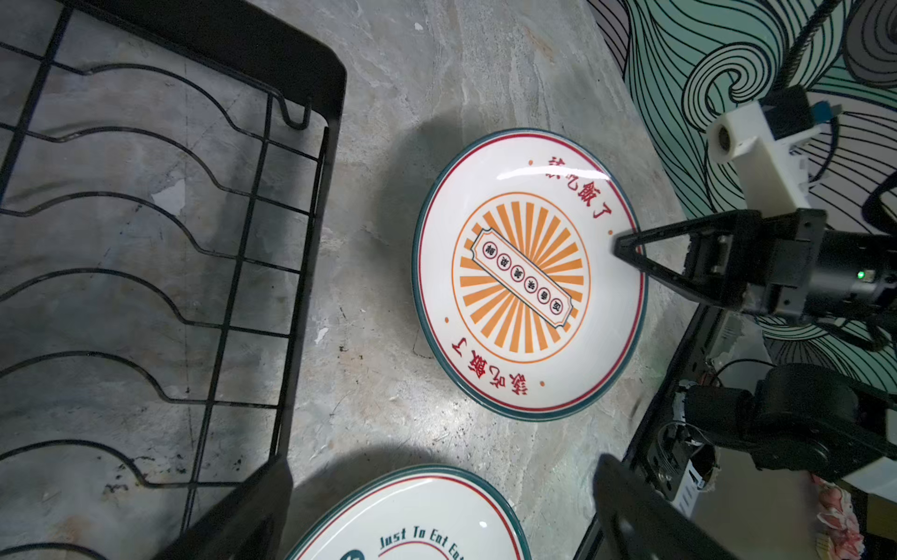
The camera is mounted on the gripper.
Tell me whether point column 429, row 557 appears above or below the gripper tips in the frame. Below.
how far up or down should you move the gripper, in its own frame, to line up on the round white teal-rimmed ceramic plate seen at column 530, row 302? 3.6 centimeters down.
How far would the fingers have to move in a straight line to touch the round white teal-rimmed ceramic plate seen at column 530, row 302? 17.4 centimeters.
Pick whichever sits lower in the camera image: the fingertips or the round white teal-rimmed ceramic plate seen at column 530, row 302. The fingertips.
